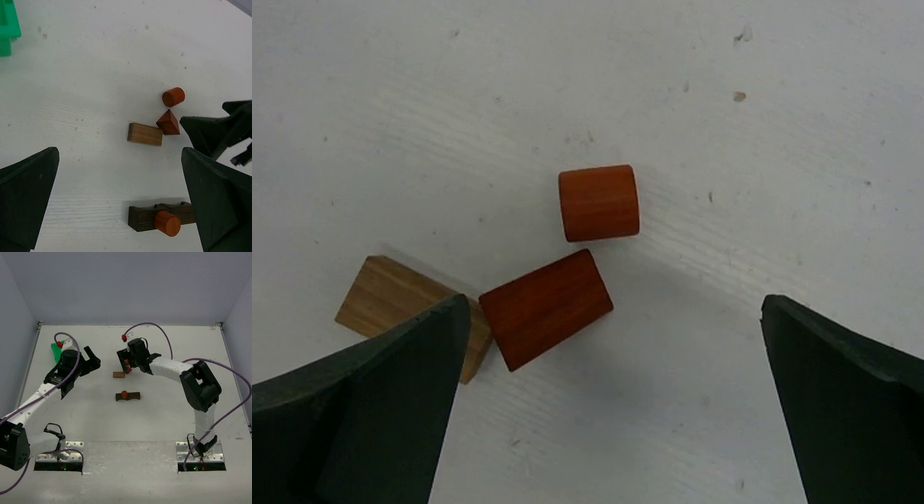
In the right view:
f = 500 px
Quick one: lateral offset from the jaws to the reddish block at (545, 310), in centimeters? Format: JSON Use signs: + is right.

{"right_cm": -2.9}

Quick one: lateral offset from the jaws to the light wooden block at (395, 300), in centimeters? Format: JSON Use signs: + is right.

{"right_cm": -8.6}

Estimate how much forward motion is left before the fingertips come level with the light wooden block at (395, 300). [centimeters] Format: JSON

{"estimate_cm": 1.9}

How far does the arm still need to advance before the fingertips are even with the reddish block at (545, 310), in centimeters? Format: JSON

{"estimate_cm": 1.7}

